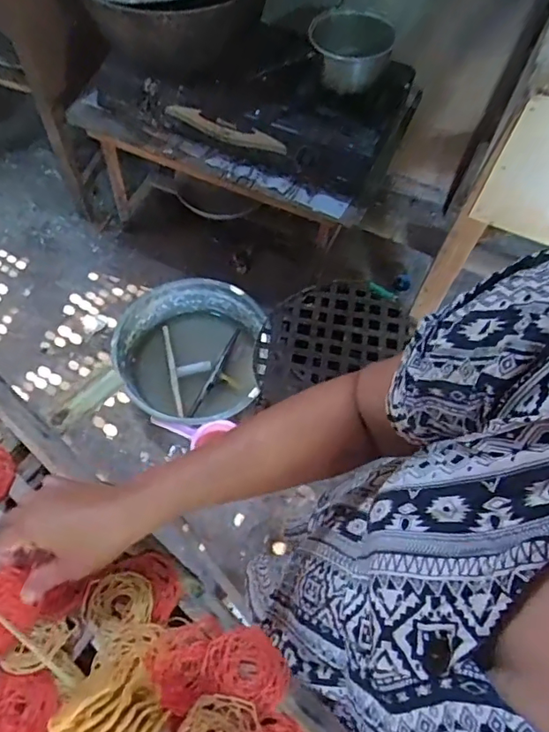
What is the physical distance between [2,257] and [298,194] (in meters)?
1.06

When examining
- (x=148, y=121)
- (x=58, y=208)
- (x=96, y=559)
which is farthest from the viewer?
(x=58, y=208)

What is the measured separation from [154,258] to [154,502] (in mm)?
1501

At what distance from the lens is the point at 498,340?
302 millimetres

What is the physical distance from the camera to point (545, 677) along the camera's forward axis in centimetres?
26.8

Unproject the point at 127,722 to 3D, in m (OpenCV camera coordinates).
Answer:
(-0.100, 0.243, 0.366)

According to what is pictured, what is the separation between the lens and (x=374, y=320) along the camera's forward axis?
134.7 centimetres

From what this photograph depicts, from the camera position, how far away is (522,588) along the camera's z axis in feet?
0.88

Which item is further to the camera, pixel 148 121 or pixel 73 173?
pixel 73 173

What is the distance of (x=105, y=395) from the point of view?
0.59 m

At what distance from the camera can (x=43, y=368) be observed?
157.4 centimetres

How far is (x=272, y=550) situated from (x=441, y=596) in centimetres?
113.0

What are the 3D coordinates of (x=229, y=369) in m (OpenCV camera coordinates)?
(-0.134, 0.010, 1.624)

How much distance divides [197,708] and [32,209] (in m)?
1.77

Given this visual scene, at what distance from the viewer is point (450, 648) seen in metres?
0.30

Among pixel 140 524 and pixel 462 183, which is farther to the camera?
pixel 462 183

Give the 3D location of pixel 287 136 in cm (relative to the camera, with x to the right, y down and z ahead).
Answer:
(2.8, -51.8, 122.5)

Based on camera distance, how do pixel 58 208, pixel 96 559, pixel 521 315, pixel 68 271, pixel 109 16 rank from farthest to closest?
pixel 58 208 > pixel 68 271 > pixel 109 16 > pixel 96 559 > pixel 521 315

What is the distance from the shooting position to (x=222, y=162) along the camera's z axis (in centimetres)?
130.7

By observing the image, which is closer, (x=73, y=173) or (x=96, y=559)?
(x=96, y=559)

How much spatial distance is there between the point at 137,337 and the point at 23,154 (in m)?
1.05

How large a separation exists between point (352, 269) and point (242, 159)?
2.140ft

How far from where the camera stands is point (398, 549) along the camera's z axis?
0.34m
